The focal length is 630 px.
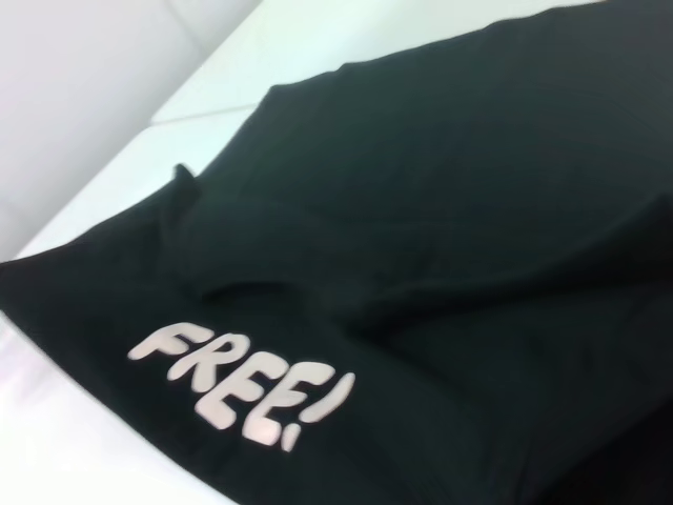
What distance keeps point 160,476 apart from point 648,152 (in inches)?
12.75

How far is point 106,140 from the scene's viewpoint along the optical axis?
0.960m

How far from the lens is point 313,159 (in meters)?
0.543

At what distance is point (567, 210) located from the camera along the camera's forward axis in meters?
0.343

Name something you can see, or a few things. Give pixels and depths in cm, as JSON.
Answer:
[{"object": "shirt", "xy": [473, 210], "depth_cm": 38.4}]

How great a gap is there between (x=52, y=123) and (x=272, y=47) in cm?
33.0

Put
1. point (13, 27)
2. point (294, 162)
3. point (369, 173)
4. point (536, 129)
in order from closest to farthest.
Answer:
1. point (536, 129)
2. point (369, 173)
3. point (294, 162)
4. point (13, 27)

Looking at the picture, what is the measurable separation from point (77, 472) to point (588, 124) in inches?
15.34

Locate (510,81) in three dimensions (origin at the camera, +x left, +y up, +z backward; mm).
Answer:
(-122, 126, -466)

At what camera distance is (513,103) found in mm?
443

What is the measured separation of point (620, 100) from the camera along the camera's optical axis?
38.4 cm

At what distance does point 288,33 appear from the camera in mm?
879

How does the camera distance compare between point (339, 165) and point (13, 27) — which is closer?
point (339, 165)

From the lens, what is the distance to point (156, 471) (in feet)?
1.228

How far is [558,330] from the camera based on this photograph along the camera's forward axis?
292 millimetres

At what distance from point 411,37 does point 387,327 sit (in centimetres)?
38.0

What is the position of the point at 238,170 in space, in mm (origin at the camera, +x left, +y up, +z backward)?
(100, 80, -611)

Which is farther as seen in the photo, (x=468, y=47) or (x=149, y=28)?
(x=149, y=28)
